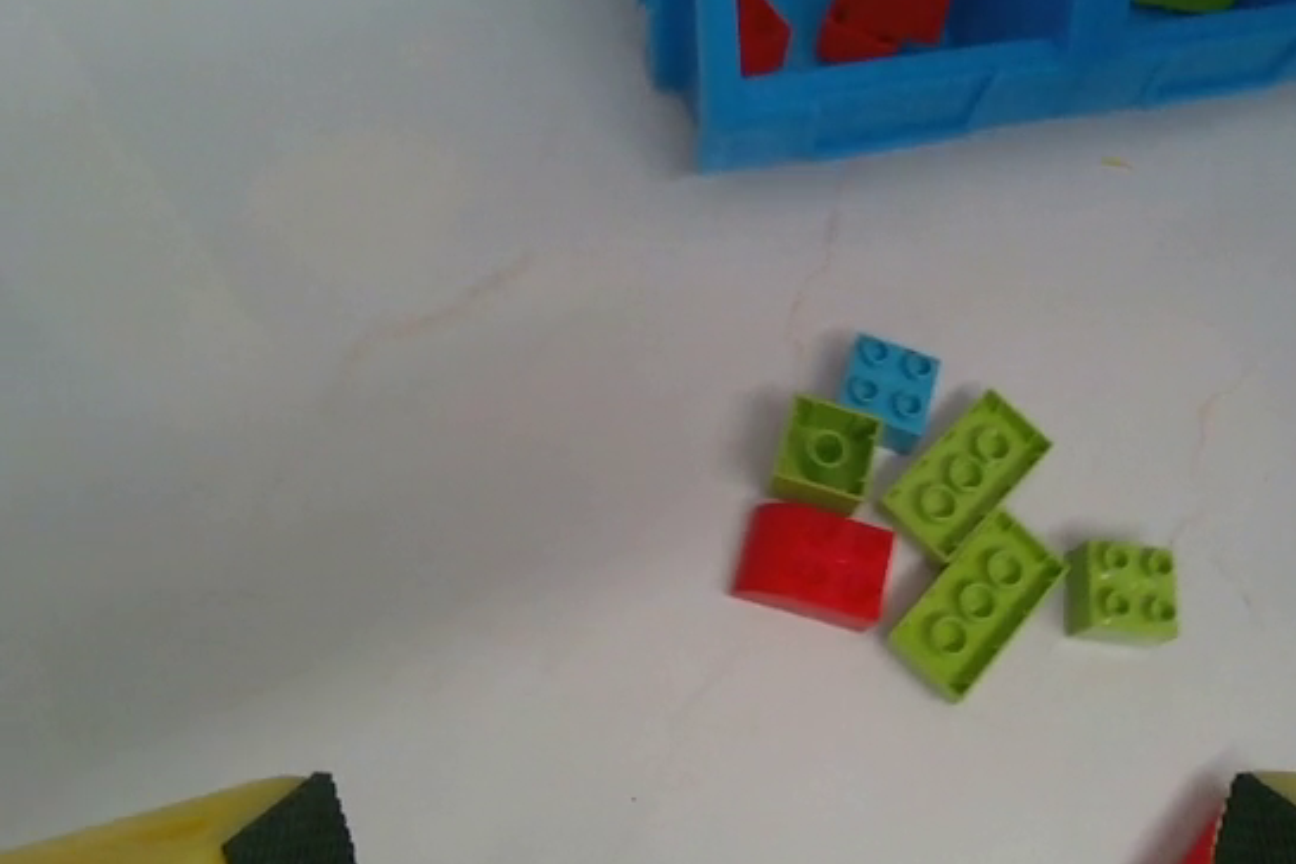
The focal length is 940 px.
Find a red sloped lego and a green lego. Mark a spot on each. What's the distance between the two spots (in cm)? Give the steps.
Red sloped lego: at (815, 563), depth ≈ 30.3 cm
Green lego: at (1121, 592), depth ≈ 31.1 cm
Gap in the image plane ≈ 10.3 cm
Depth gap = 31.1 − 30.3 = 0.8 cm
Distance = √(gap in the image plane² + depth gap²) = √(10.3² + 0.8²) = 10.3 cm
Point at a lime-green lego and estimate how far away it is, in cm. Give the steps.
Location: (988, 592)
Opposite edges: (941, 575), (1012, 635)
Size in the image = √((1012 − 941)² + (635 − 575)²) = 93 px
True size ≈ 3.1 cm
Distance from the camera = focal length × true size ÷ size in the image = 940 × 3.1 ÷ 93 = 31.3 cm
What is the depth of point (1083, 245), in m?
0.39
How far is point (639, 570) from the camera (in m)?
0.31
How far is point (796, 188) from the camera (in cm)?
37.4
